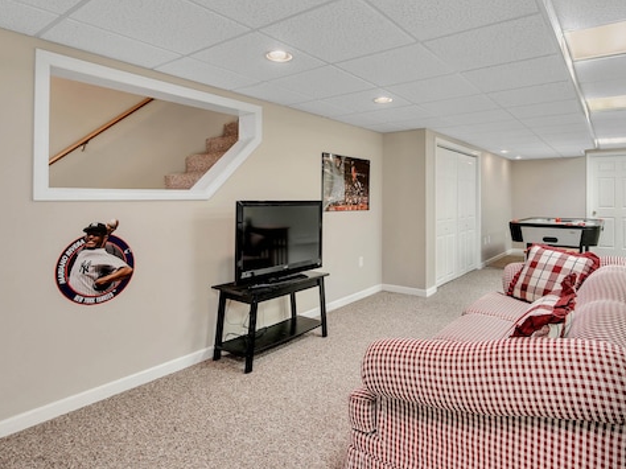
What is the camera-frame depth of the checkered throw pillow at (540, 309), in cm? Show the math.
Edges: (510, 335), (576, 284)
True span across the view: about 31.6 cm
Apparent span = sqrt((576 - 510)^2 + (335 - 284)^2) = 83 px
Focal length: about 390 px
Distance = focal length * true span / apparent span = 390 * 31.6 / 83 = 148.5 cm
